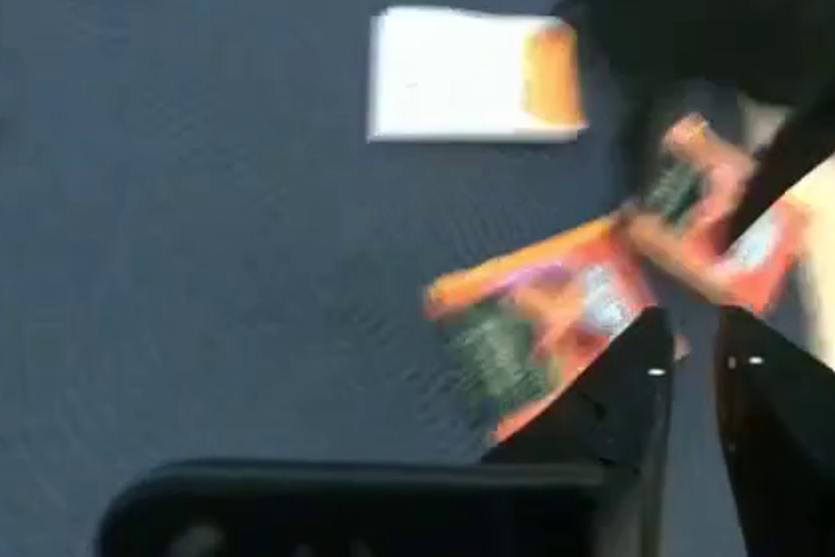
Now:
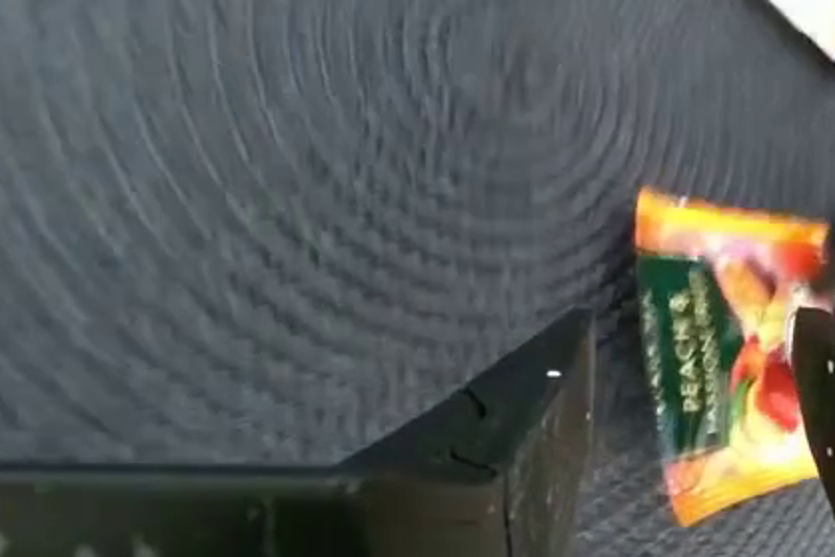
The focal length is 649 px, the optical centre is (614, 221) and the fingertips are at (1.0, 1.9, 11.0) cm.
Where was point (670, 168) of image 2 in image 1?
[448, 262]
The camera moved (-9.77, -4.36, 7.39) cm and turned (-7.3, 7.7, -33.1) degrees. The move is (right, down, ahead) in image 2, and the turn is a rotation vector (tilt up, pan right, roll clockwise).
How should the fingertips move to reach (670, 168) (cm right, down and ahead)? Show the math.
Match in image 1: (448, 262)
Lens distortion: small
Without the rotation = (448, 262) rotated by (7.3, -7.7, 33.1) degrees = (383, 55)
Parallax in x = 383 - 670 = -287 px
Pixels from centre = 383 - 614 = -231 px
Depth = (focal length * move right - pixels from centre * move ahead) / parallax = (649 * (-9.77) - (-231) * 7.39) / (-287) = (-6340.73 - (-1707.09)) / (-287) = -4633.64 / (-287) = 16.1 cm
Right of the camera = (x - centre x) * depth / focal length = (670 - 614) * 16.1 / 649 = 1.4 cm
Down from the camera = (y - centre y) * depth / focal length = (168 - 221) * 16.1 / 649 = -1.3 cm
Offset = (right, down, depth) - fingertips = (1.4, -1.3, 16.1) - (1.0, 1.9, 11.0) = (0.4, -3.2, 5.1) cm
Between the fingers? no
